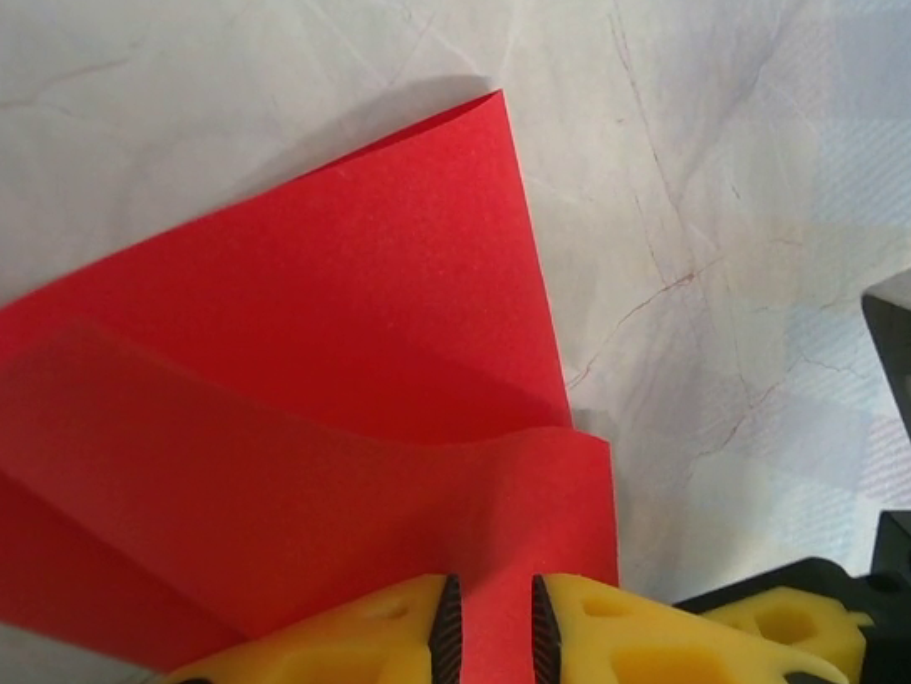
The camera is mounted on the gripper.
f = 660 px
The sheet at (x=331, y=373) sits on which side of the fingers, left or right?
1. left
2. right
1.
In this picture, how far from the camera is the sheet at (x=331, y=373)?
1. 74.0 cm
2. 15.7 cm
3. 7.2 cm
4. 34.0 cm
3.
